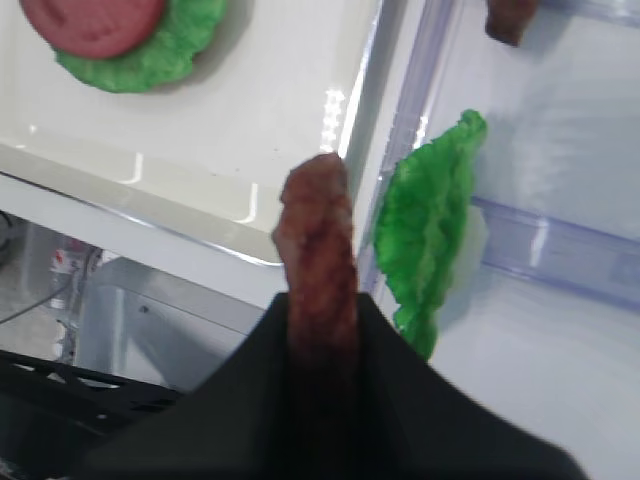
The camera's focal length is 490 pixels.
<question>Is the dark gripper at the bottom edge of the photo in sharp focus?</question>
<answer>No, the dark gripper at the bottom looks blurry.</answer>
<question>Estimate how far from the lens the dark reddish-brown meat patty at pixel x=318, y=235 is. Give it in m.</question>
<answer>0.088 meters.</answer>
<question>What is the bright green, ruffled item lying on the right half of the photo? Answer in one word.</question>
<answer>Lettuce</answer>
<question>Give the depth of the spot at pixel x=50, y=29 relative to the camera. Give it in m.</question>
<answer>0.258 meters.</answer>
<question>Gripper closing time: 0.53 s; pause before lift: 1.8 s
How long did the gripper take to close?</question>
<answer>0.53 s</answer>
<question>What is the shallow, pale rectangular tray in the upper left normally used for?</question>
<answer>It is normally used for holding or carrying items such as food.</answer>
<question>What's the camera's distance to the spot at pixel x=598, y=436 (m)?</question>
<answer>0.257 meters.</answer>
